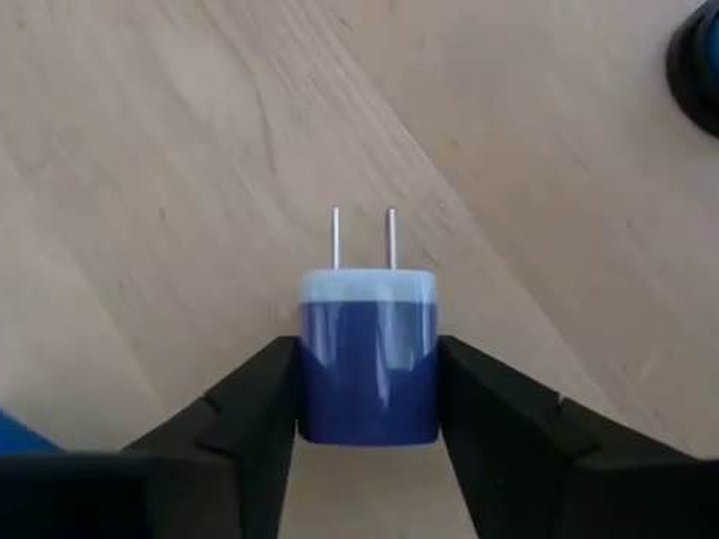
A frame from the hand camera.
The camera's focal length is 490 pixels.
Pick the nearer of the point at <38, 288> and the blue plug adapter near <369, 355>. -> The blue plug adapter near <369, 355>.
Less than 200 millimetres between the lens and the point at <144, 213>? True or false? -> True.
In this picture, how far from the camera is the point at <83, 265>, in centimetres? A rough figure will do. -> 12 centimetres.
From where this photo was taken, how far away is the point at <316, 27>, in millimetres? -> 141 millimetres.
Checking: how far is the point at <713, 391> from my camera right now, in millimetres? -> 136 millimetres.
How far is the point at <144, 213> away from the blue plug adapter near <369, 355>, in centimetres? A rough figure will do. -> 7 centimetres.
